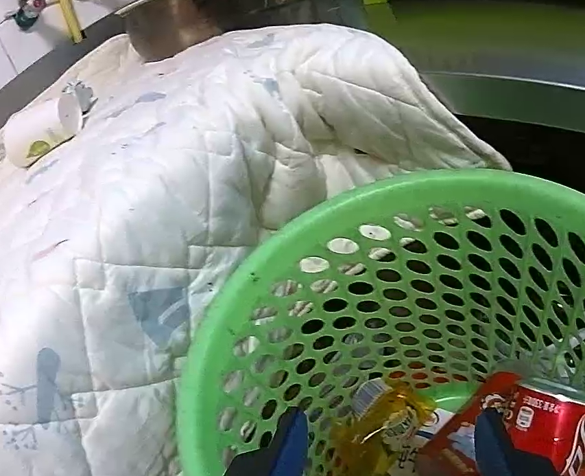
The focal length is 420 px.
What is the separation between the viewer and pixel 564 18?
0.942 ft

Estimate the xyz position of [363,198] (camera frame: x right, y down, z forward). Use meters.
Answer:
(0.045, -0.026, 0.269)

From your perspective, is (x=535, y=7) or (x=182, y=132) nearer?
(x=182, y=132)

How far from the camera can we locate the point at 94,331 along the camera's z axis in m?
0.220

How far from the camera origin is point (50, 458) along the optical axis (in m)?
0.188

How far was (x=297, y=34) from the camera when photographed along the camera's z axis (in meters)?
0.366

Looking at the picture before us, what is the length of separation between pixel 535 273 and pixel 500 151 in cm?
9.1

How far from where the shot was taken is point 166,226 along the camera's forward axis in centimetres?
25.3

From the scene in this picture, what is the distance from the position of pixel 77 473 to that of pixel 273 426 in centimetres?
13.2

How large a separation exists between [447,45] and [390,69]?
61 mm

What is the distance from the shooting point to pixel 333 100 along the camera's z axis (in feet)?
0.972

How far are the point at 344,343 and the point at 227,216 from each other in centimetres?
13.0

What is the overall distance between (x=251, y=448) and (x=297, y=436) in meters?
0.139

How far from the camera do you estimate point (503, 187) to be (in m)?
0.236

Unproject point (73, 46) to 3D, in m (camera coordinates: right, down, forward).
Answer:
(-0.400, -0.346, 0.621)

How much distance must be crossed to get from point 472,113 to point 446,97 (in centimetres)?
2.0

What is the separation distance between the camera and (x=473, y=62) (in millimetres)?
247

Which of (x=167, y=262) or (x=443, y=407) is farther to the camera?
(x=443, y=407)

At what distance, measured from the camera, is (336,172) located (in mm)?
363

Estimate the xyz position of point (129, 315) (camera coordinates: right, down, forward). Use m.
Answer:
(-0.099, 0.042, 0.237)

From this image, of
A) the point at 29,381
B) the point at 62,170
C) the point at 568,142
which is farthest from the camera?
the point at 62,170

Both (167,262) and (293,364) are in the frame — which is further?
(293,364)

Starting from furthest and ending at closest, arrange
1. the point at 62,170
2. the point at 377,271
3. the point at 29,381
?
the point at 62,170, the point at 377,271, the point at 29,381
